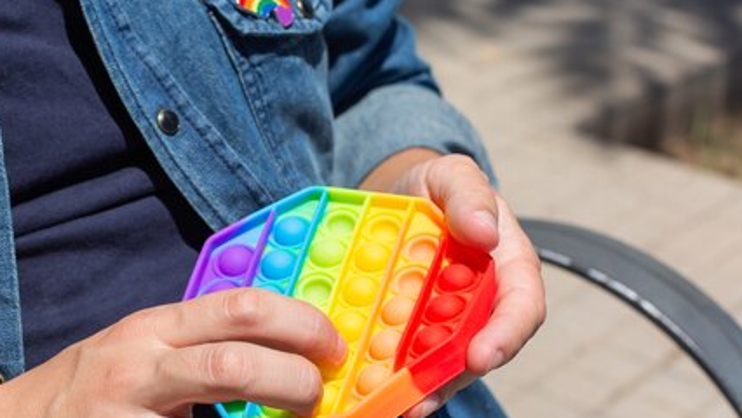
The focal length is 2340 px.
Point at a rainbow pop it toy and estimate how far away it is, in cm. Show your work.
Location: (363, 298)
Edges: (227, 229), (464, 364)
Apparent size = sqrt((464 - 227)^2 + (364 - 229)^2) = 273 px
Actual size ≈ 12.1 cm
Distance from the camera = focal length * actual size / apparent size = 2340 * 12.1 / 273 = 103.7 cm
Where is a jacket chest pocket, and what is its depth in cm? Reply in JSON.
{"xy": [279, 39], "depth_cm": 118.2}
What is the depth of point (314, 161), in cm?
122.5
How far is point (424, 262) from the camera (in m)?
1.049
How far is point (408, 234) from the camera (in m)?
1.063
